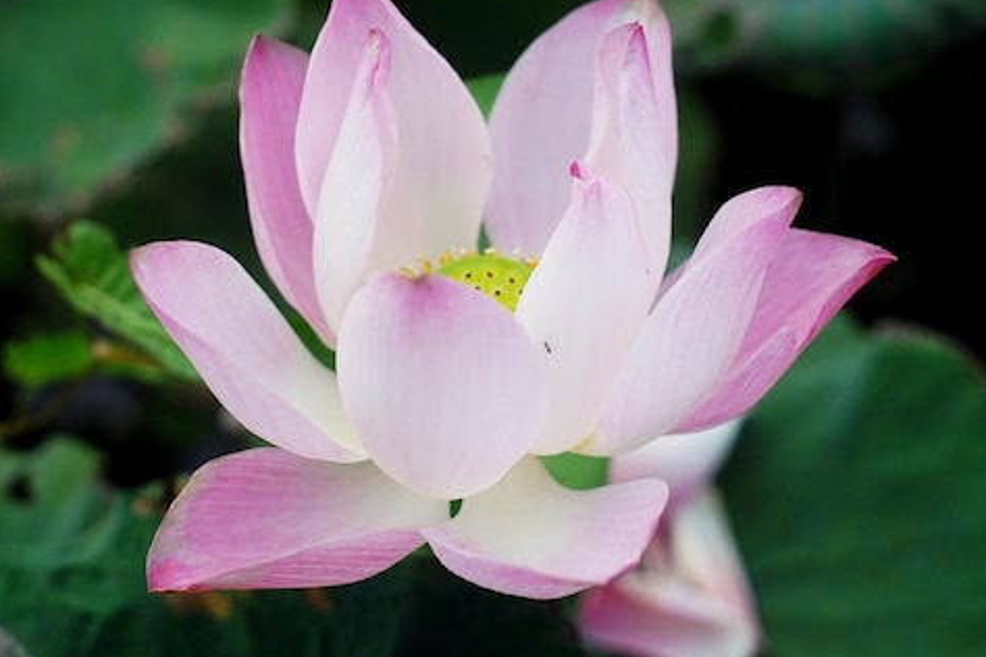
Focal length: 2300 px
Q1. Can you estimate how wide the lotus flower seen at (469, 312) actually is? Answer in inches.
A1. 7.5in

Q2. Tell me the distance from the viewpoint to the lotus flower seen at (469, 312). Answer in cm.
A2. 55.6cm

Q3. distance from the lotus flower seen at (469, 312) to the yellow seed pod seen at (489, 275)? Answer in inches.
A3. 4.1in

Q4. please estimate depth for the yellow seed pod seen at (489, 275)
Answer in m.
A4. 0.660m

